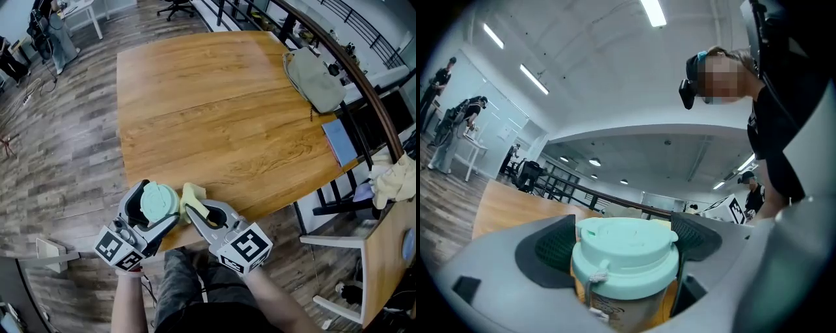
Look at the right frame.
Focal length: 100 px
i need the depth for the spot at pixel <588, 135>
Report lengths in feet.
7
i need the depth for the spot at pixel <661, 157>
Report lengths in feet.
13
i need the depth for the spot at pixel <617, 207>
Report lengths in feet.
3
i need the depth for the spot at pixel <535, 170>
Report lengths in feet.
6
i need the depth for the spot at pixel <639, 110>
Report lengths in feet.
6
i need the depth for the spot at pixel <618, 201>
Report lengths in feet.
3
